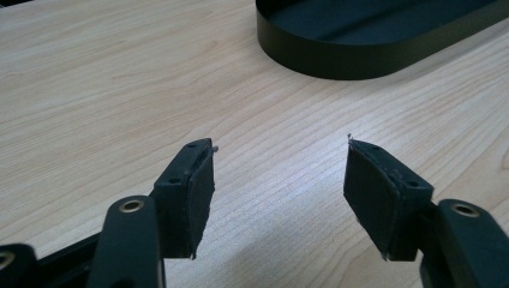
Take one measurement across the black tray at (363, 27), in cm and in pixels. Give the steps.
True size ≈ 17.7 cm
Opposite edges: (258, 39), (462, 39)
Size in the image = 462 − 258 = 204 px
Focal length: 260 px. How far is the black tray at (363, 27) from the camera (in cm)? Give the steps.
Depth = focal length × true size ÷ size in the image = 260 × 17.7 ÷ 204 = 22.6 cm
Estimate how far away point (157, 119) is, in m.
0.19
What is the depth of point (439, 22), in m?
0.24
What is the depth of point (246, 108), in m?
0.19
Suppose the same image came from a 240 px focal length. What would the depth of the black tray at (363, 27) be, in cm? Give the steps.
Depth = focal length × true size ÷ size in the image = 240 × 17.7 ÷ 204 = 20.8 cm
